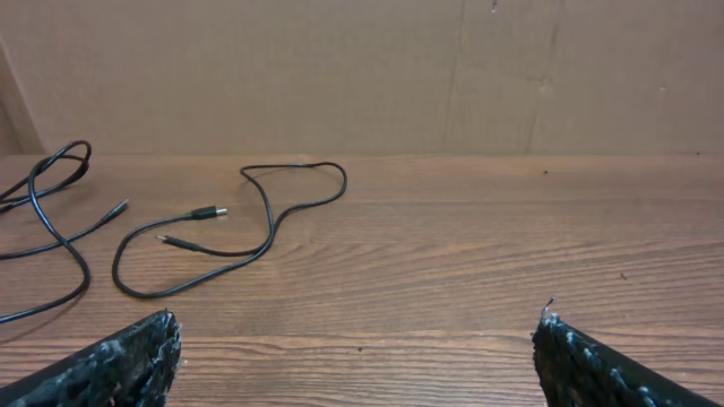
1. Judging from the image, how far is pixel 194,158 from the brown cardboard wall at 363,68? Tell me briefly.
Straight line: 12.1 in.
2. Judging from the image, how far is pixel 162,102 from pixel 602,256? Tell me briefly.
Straight line: 25.0 in.
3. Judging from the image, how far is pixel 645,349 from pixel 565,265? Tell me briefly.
Straight line: 4.1 in.
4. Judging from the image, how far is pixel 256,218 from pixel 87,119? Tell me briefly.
Straight line: 14.6 in.
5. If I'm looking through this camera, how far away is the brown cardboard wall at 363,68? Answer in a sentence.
I'd say 21.9 in.
